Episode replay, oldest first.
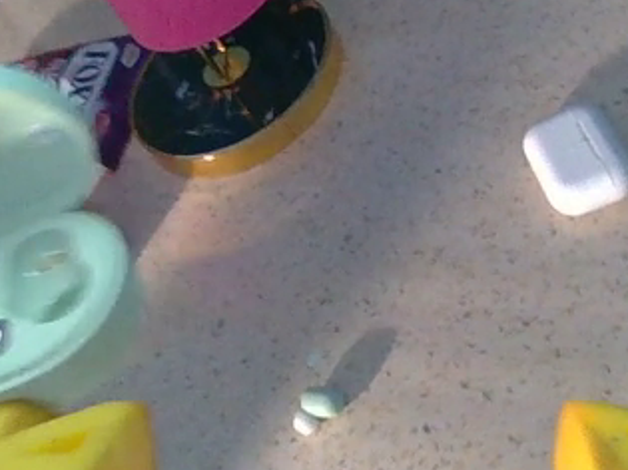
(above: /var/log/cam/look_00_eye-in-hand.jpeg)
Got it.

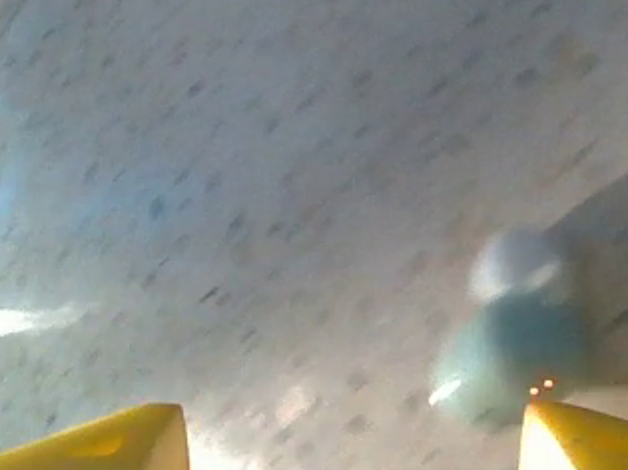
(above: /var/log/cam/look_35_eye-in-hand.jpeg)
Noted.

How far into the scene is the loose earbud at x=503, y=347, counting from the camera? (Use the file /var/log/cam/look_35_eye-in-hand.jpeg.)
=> 113 millimetres
